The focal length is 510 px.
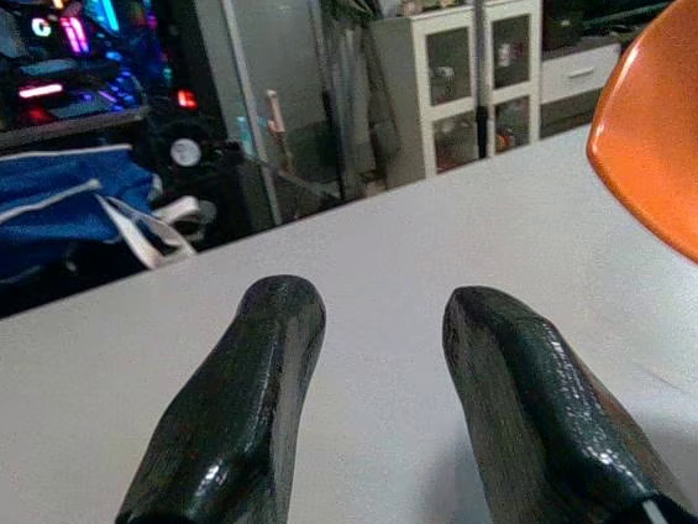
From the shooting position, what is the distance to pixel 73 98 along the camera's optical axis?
949 millimetres

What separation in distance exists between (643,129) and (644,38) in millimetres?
45

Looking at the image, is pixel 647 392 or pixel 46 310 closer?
pixel 647 392

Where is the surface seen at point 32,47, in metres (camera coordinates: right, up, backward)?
(-0.591, 0.401, -0.915)

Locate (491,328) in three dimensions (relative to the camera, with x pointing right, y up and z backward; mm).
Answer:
(22, -10, -80)

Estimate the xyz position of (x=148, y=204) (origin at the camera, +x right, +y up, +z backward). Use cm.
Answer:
(-28.7, 8.2, -71.2)

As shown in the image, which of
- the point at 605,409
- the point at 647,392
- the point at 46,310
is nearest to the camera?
the point at 605,409

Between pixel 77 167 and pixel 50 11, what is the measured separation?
19.67 inches

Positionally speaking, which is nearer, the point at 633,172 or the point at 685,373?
the point at 633,172

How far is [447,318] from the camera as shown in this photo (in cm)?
10.8

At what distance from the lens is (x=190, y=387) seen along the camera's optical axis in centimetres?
6.7

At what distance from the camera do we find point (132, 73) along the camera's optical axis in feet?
3.215

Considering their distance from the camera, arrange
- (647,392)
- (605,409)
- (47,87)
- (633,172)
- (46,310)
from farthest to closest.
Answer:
(47,87) → (46,310) → (647,392) → (633,172) → (605,409)

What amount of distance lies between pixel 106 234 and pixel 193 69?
537 mm

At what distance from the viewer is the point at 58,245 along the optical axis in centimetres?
57.3

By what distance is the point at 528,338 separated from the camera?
73 mm

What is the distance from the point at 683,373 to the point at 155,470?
1.064 feet

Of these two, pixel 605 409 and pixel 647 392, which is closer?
pixel 605 409

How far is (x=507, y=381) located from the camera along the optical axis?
70 mm

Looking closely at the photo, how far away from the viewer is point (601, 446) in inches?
2.32

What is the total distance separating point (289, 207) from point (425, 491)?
2.051 feet

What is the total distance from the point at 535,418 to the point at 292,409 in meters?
0.034

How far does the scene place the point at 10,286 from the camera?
58.7 centimetres
